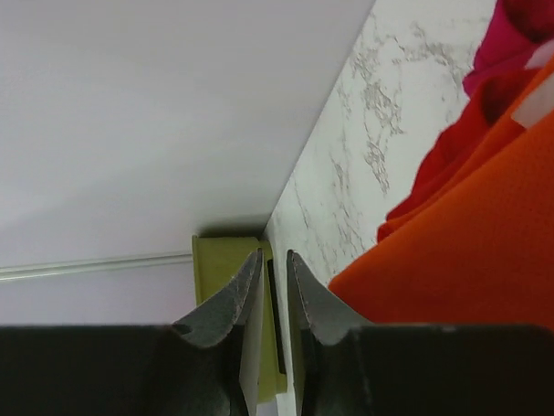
Operator: Give the 3D distance separating the surface at [438, 58] and the surface at [284, 122].
Robot: 23.3 centimetres
Operator: Farther one, the surface at [152, 83] or the surface at [438, 58]?
Robot: The surface at [152, 83]
Operator: Which is closest to the camera between the surface at [434, 56] and the surface at [119, 196]?
Robot: The surface at [434, 56]
Operator: Tell me the distance between the camera and the surface at [108, 19].
Robot: 26.1 centimetres
Operator: What's the camera's distance to the surface at [354, 51]?
Robot: 31.4 centimetres
